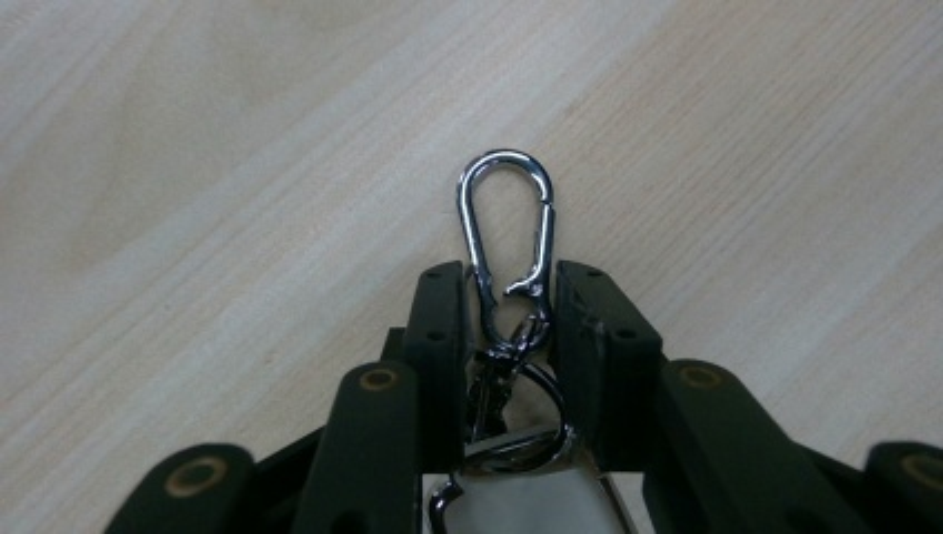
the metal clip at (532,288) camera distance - 9.4 centimetres
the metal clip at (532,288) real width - 1.8 centimetres
